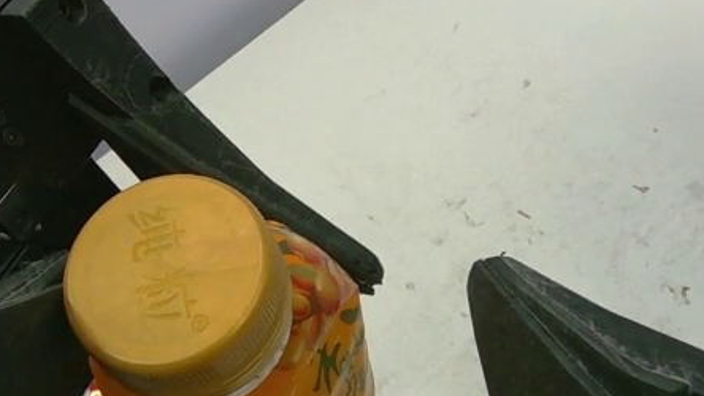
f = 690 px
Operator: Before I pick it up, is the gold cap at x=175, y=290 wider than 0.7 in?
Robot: yes
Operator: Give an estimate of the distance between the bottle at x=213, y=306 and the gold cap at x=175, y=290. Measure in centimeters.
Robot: 0.7 cm
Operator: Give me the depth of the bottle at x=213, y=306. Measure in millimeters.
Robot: 110 mm
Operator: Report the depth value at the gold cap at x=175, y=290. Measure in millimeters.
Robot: 113 mm
